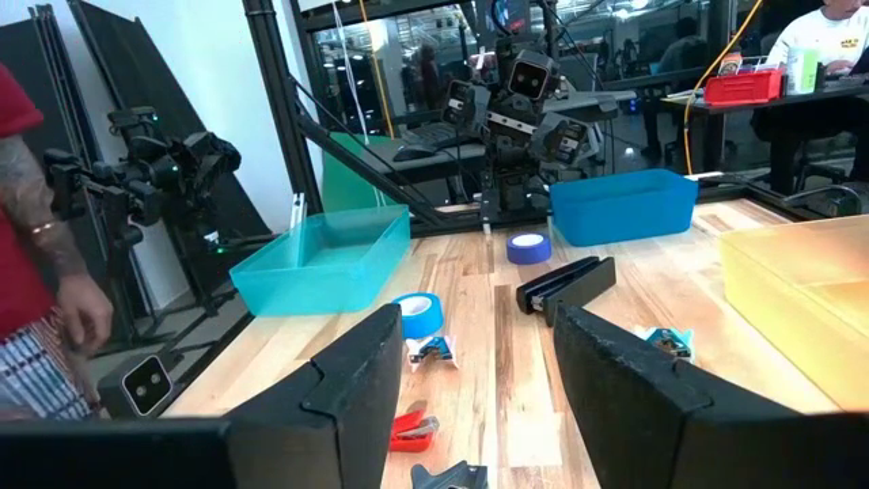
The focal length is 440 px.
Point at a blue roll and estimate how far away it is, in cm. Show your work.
Location: (530, 246)
Edge pixels: (507, 249), (550, 249)
Size in the image = 550 - 507 = 43 px
True size ~ 5.9 cm
Distance from the camera = focal length * true size / size in the image = 440 * 5.9 / 43 = 60.4 cm
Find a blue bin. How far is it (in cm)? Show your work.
Location: (629, 205)
Edge pixels: (555, 218), (697, 196)
Size in the image = sqrt((697 - 555)**2 + (218 - 196)**2) = 144 px
True size ~ 19.0 cm
Distance from the camera = focal length * true size / size in the image = 440 * 19.0 / 144 = 58.1 cm
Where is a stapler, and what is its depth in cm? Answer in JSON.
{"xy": [580, 280], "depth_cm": 47.2}
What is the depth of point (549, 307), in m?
0.444
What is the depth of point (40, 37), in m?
2.146
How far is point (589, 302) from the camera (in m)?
0.483
